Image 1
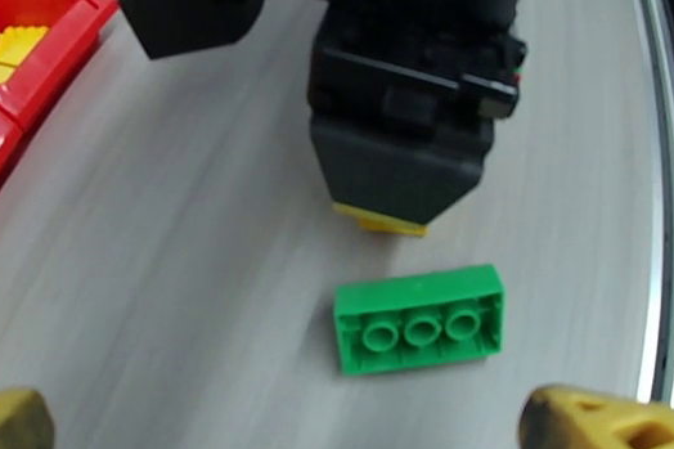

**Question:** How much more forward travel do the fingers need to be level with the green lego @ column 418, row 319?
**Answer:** 8.3 centimetres ahead.

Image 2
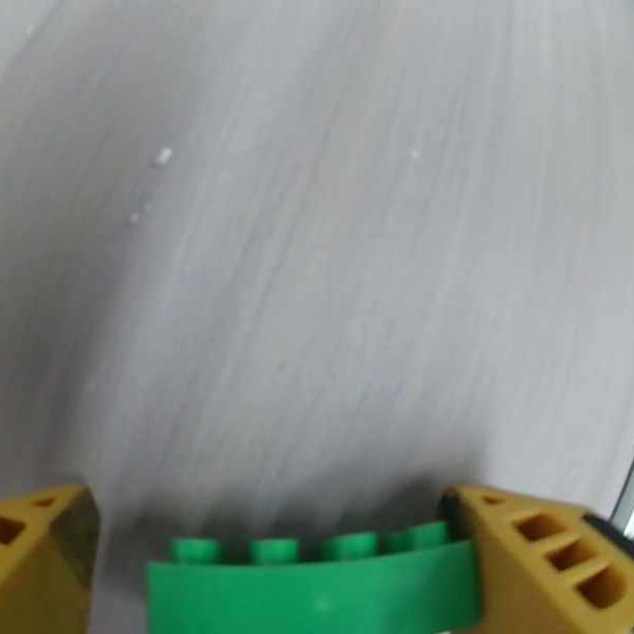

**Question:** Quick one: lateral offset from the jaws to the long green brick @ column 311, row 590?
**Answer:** Should be 0.7 centimetres right.

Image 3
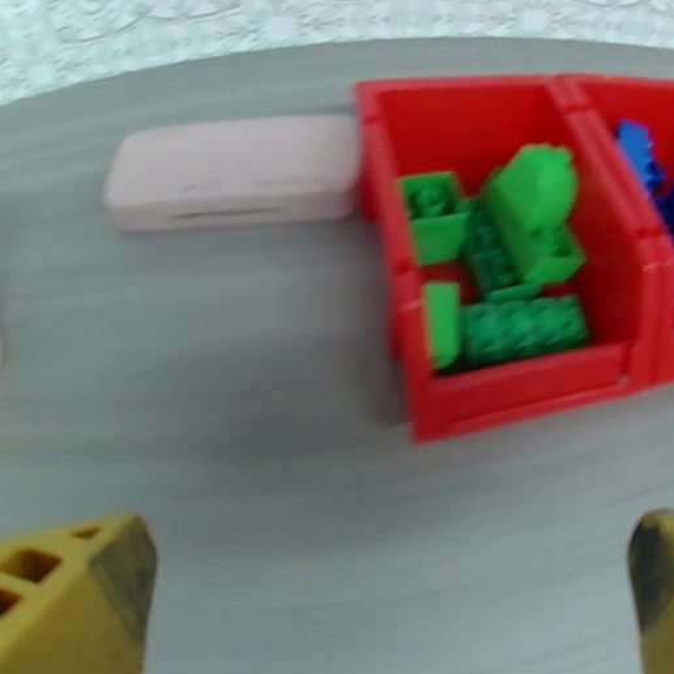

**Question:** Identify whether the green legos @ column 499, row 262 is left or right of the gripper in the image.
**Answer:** From what I can see, right.

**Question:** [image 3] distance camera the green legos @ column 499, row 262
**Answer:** It's 28.1 centimetres away.

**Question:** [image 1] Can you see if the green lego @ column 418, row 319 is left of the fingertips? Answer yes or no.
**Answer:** no

